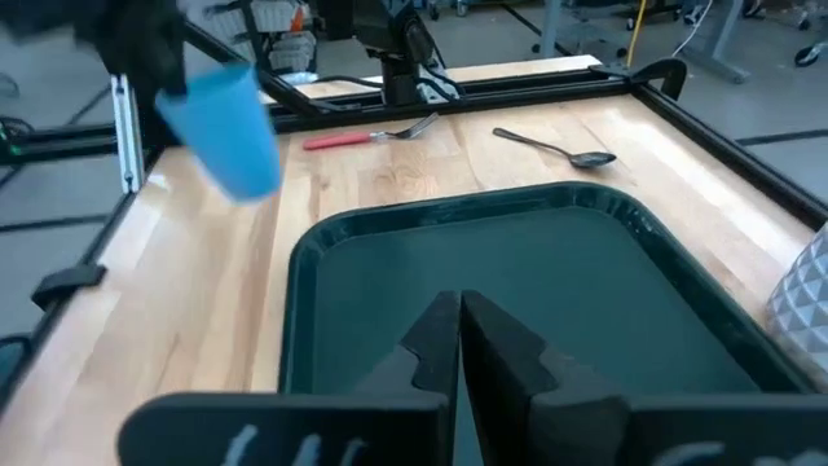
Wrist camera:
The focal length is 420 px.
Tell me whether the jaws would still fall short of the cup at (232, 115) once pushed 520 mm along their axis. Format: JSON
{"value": false}
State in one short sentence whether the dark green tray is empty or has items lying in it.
The dark green tray is empty.
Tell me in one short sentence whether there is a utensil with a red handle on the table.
Yes, there is a utensil with a red handle on the table.
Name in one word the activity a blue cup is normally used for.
Drinking
